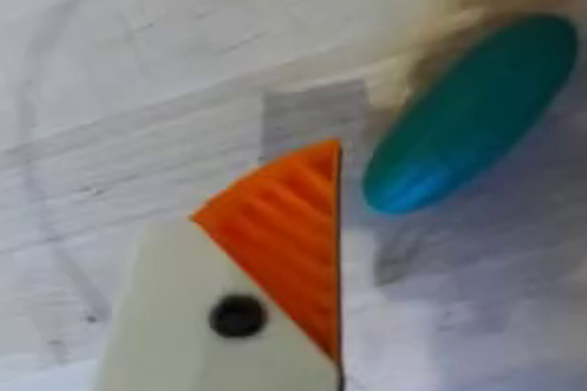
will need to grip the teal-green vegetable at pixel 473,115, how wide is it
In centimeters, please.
3.3 cm
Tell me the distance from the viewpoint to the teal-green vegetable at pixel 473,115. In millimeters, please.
233 mm
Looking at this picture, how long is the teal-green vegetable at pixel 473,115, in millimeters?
89 mm
